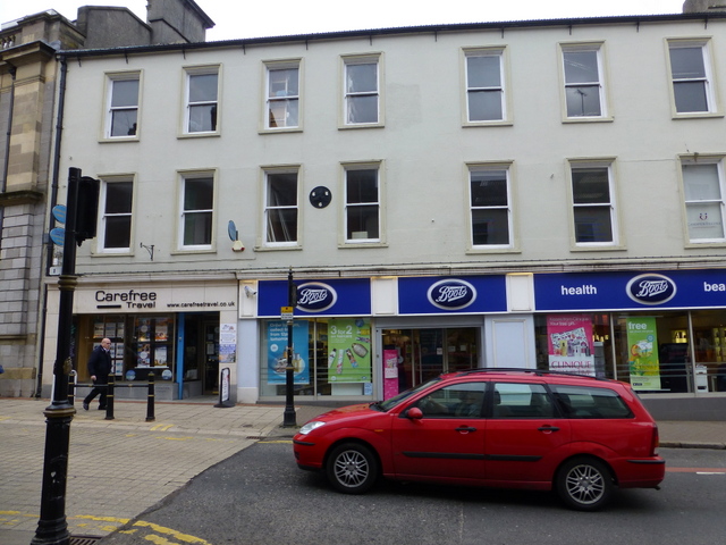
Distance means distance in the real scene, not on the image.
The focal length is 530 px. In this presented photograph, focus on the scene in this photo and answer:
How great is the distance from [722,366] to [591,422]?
961 centimetres

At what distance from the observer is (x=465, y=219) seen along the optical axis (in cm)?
1405

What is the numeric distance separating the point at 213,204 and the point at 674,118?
41.2 feet

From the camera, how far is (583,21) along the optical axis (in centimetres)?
1441

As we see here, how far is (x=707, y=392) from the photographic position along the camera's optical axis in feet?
43.5

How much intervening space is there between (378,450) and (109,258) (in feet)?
37.4

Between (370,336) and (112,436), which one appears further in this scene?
(370,336)

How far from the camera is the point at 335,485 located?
6590 millimetres

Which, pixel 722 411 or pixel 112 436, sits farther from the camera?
pixel 722 411

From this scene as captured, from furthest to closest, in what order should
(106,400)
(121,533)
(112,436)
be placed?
1. (106,400)
2. (112,436)
3. (121,533)

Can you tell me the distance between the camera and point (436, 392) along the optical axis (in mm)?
6660

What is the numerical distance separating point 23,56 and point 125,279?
763cm

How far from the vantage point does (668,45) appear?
1441 cm

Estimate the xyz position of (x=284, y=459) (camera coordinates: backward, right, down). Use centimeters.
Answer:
(-844, -125, 295)

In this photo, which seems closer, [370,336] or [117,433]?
[117,433]

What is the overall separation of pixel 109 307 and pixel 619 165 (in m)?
14.2

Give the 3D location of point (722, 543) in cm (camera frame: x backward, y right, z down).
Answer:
(-527, 355, 267)

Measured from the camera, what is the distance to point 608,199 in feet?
46.2

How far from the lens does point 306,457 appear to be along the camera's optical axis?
6691mm

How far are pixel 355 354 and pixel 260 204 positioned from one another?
4.83 m

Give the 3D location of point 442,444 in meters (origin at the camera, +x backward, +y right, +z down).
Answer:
(-6.35, 0.95, 2.05)

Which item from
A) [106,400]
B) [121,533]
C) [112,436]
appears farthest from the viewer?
[106,400]

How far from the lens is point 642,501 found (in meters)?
6.56
